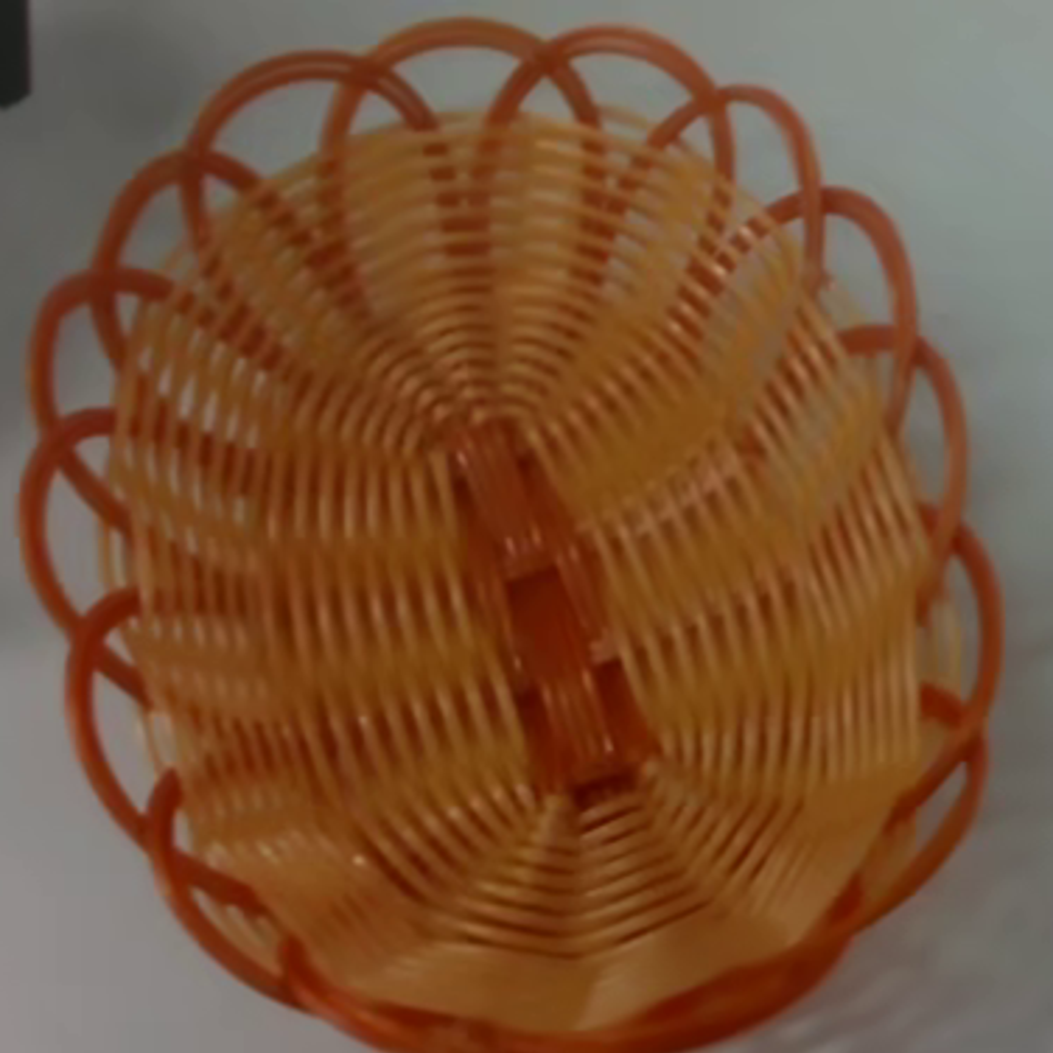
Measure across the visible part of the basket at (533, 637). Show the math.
Physical size ≈ 12.7 cm
Opposite edges: (72, 648), (964, 443)
Size in the image = √((964 - 72)² + (648 - 443)²) = 915 px
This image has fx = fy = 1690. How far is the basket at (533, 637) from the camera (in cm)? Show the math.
Depth = focal length · physical size / size in the image = 1690 · 12.7 / 915 = 23.5 cm
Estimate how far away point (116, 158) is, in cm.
32.9
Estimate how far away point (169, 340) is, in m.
0.26
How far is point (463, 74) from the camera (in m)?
0.32
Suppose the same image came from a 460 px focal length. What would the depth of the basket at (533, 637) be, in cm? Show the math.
Depth = focal length · physical size / size in the image = 460 · 12.7 / 915 = 6.4 cm
